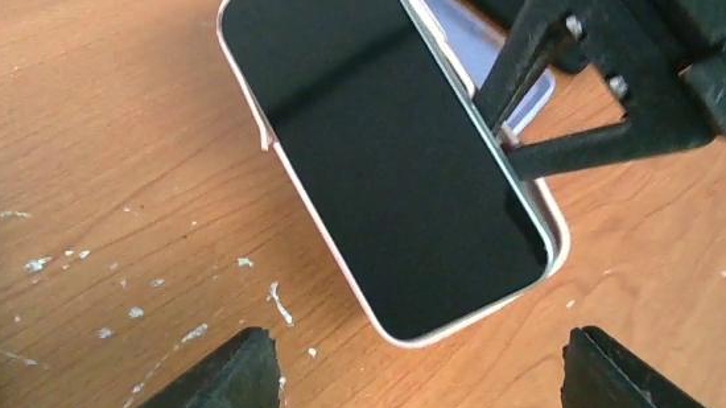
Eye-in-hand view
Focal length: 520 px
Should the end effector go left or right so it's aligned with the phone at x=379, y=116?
left
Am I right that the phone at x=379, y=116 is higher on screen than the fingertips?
Yes.
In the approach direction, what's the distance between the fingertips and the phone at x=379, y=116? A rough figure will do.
Around 9 cm forward.
